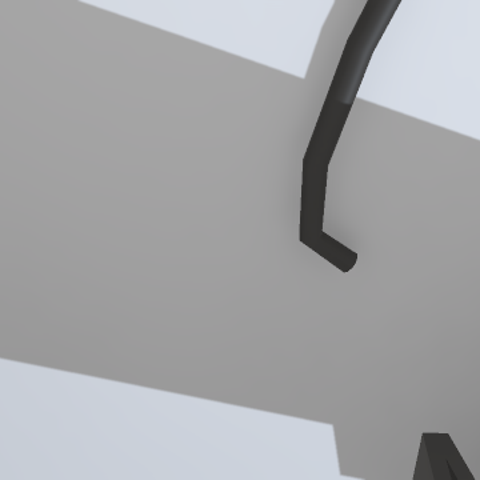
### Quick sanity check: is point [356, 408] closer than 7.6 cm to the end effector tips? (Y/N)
Y.

